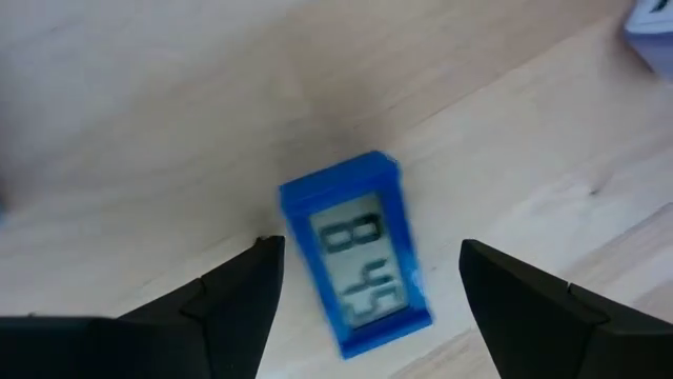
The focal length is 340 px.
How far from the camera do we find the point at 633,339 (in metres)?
0.05

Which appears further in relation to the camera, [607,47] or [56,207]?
[607,47]

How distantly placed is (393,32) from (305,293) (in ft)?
0.30

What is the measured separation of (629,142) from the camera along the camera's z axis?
0.448 ft

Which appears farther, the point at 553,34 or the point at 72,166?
the point at 553,34

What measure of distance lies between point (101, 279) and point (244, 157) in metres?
0.06

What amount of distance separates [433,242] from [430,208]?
0.01m

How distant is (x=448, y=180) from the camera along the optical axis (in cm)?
12.1

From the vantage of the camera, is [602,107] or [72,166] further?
[602,107]

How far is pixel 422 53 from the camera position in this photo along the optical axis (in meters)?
0.10

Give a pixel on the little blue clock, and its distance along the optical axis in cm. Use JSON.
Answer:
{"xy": [358, 251], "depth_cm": 10.9}

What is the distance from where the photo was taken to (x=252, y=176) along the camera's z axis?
0.338 feet

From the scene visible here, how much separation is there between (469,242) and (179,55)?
96 mm

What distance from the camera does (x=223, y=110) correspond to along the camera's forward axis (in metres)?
0.09

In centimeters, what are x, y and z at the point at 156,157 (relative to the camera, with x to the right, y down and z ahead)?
(-5.1, -1.0, 9.4)

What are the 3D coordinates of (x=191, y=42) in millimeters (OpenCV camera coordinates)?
(-38, -39, 87)

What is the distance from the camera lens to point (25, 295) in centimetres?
9.8

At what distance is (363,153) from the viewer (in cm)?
10.9
